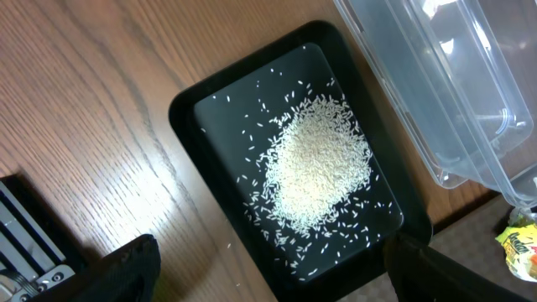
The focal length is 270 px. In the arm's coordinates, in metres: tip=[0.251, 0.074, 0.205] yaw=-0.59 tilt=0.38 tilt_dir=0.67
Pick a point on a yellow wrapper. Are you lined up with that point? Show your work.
Yellow wrapper: pixel (517, 239)
Going straight down, the gripper lands at: (246, 162)
Gap right in the image ≈ 0.323 m
Gap up in the image ≈ -0.091 m
Image right, in the arm's axes = (cos(yaw), sin(yaw)) = (cos(-0.59), sin(-0.59)) = (0.831, -0.556)
Image up, in the arm's axes = (-sin(yaw), cos(yaw)) = (0.556, 0.831)
Move = gap right * image right + gap up * image up = 0.323 * (0.831, -0.556) + (-0.091) * (0.556, 0.831) = (0.218, -0.255) m
Target = tip + move = (0.251, 0.074) + (0.218, -0.255) = (0.469, -0.181) m
Distance to move = sqrt(0.218^2 + (-0.255)^2) = 0.335 m
Lined up (within 0.02 m)? 0.335 >= 0.02, so no
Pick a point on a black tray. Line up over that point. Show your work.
Black tray: pixel (306, 58)
Going straight down, the gripper lands at: (246, 162)
Gap right in the image ≈ 0.065 m
Gap up in the image ≈ 0.115 m
Image right, in the arm's axes = (cos(yaw), sin(yaw)) = (cos(-0.59), sin(-0.59)) = (0.831, -0.556)
Image up, in the arm's axes = (-sin(yaw), cos(yaw)) = (0.556, 0.831)
Move = gap right * image right + gap up * image up = 0.065 * (0.831, -0.556) + 0.115 * (0.556, 0.831) = (0.118, 0.059) m
Target = tip + move = (0.251, 0.074) + (0.118, 0.059) = (0.369, 0.133) m
Distance to move = sqrt(0.118^2 + 0.059^2) = 0.132 m
Lined up to begin with (within 0.02 m)? 0.132 >= 0.02, so no
